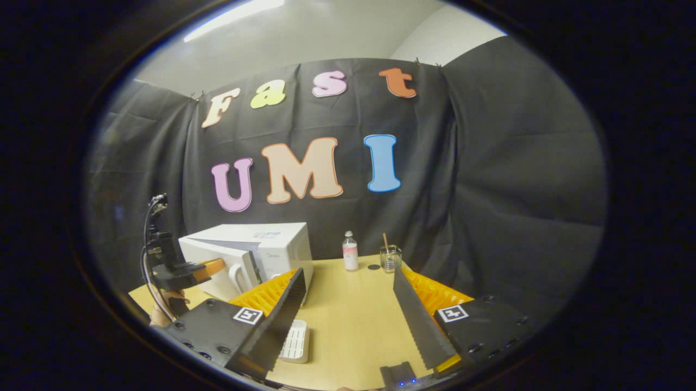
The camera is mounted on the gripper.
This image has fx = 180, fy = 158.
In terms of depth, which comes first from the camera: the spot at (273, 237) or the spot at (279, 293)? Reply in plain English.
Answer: The closer one is the spot at (279, 293).
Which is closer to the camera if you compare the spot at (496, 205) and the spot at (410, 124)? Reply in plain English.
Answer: Pretty sure it's the spot at (496, 205).
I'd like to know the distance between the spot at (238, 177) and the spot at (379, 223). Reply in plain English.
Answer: Straight line: 75.7 cm.
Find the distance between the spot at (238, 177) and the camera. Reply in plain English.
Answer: The depth is 74.9 cm.
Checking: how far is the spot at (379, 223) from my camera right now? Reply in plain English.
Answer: 81.8 cm, roughly.
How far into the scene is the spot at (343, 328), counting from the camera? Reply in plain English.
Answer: Looks like 33.7 cm.
